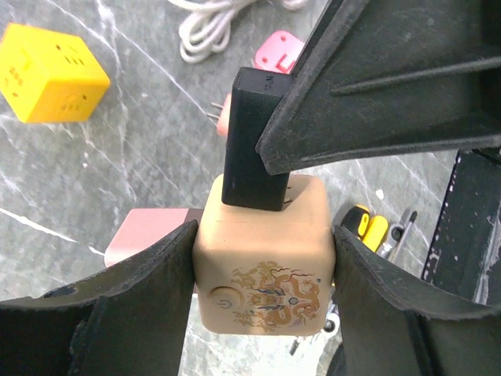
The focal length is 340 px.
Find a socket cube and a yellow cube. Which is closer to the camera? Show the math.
Socket cube: at (263, 292), depth: about 13.4 cm
Yellow cube: at (46, 72), depth: about 26.6 cm
Comparison: 13.4 < 26.6
Answer: socket cube
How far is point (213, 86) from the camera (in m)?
0.372
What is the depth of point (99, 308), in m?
0.066
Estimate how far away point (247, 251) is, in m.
0.126
